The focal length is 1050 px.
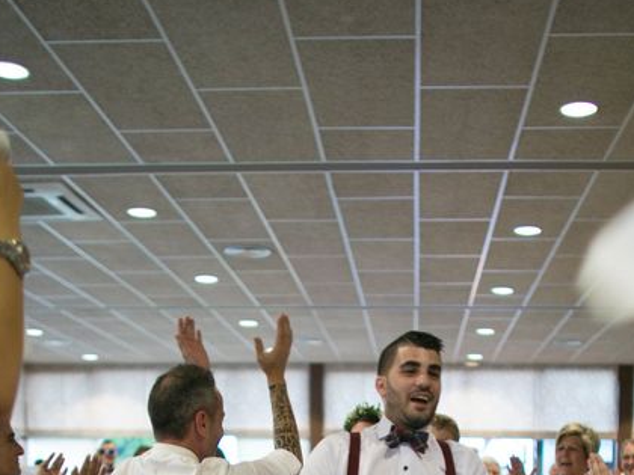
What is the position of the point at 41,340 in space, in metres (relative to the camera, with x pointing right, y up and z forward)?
(-3.80, -1.42, 14.72)

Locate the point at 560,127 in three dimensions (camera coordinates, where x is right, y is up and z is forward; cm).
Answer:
(141, 64, 601)

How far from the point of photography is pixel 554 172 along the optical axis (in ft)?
22.5

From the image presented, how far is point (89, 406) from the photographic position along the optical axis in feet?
58.6

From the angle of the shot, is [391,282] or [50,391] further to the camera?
[50,391]

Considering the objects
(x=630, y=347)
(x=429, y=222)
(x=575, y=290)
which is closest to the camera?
(x=429, y=222)

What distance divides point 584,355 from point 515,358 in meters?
1.17

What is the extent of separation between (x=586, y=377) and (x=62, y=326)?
8405 mm

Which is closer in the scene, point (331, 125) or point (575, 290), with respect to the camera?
point (331, 125)

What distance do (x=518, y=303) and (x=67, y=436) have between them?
9.53 metres

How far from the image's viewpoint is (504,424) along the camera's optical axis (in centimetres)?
1712

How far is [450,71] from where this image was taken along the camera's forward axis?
17.0 feet

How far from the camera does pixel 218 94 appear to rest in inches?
220

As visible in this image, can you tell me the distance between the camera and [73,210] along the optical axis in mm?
8026

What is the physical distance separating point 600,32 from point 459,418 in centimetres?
1300

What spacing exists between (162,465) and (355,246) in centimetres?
624

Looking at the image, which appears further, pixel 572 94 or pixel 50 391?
pixel 50 391

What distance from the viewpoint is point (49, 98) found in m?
5.72

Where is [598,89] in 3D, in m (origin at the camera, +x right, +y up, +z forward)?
(1.46, 0.77, 5.39)

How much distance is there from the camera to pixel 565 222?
810cm

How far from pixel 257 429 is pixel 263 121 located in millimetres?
12341

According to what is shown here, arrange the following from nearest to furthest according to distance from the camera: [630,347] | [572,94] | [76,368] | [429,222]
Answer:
[572,94] → [429,222] → [630,347] → [76,368]

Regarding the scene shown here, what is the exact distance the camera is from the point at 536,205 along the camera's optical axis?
767 cm
